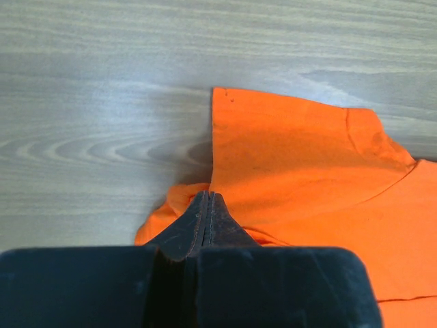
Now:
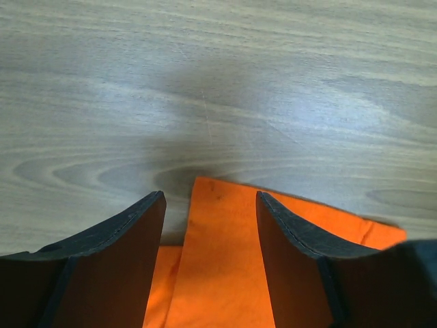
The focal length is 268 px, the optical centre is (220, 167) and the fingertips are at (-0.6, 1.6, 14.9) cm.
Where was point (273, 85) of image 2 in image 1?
[267, 80]
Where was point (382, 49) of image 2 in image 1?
[338, 50]
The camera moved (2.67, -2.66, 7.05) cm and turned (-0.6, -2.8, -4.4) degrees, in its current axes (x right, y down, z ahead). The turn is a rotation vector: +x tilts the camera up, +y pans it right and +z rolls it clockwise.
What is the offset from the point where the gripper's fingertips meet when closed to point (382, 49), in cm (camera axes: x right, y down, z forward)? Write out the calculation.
Match in image 1: (338, 50)
Lens distortion: small
Corrected for the turn = (338, 50) rotated by (0.6, 2.8, 4.4) degrees = (364, 54)
Parallax in x = 364 - 382 = -18 px
Pixels from centre = 364 - 220 = 144 px
Depth = (focal length * move right - pixels from centre * move ahead) / parallax = (268 * 2.67 - 144 * 7.05) / (-18) = (715.56 - 1015.2) / (-18) = -299.64 / (-18) = 16.6 cm
Right of the camera ~ 10.1 cm
Down from the camera ~ -7.5 cm
Offset = (right, down, depth) - fingertips = (10.1, -7.5, 16.6) - (-0.6, 1.6, 14.9) = (10.7, -9.1, 1.7) cm
Would closing now pinch that exact spot? no
